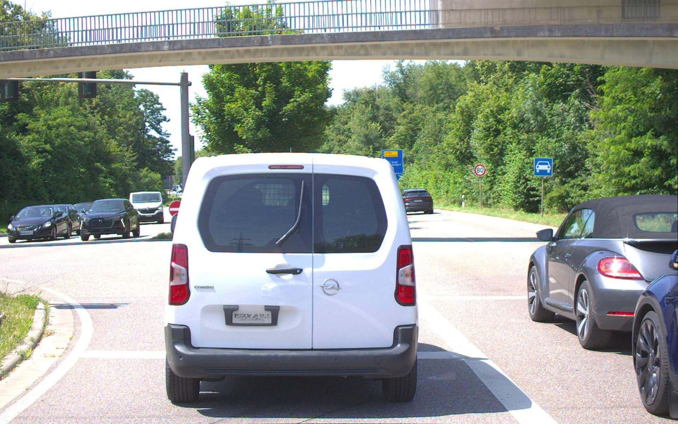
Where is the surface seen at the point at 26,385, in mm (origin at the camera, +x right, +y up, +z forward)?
(-2425, -1379, 9463)

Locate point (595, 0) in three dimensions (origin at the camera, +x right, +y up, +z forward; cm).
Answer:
(819, 650, 3829)

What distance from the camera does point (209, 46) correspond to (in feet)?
124

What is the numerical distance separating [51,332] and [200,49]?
86.9 ft

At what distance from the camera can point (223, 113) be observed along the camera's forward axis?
159ft

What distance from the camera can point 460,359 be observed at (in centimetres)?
1109

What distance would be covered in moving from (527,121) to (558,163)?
7005 millimetres

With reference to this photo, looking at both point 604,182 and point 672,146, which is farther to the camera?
point 604,182

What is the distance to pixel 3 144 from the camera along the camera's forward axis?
7123cm

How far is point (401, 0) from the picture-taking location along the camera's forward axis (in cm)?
3623

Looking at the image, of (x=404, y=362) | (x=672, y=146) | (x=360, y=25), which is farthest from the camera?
(x=672, y=146)

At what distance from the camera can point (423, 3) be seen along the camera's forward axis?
117 ft

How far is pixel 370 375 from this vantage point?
7.87 m

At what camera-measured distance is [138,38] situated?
127 feet

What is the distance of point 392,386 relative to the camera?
8055 mm

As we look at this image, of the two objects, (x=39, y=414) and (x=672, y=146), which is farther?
(x=672, y=146)

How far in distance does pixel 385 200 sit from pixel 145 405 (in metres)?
2.27

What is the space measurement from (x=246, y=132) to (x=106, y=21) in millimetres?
10734

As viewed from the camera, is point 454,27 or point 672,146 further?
point 672,146

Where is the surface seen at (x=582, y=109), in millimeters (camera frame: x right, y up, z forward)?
(11661, 4626, 57385)

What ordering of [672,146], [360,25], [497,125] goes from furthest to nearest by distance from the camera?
[497,125] > [672,146] > [360,25]

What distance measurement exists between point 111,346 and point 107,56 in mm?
29102

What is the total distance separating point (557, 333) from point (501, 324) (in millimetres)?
946
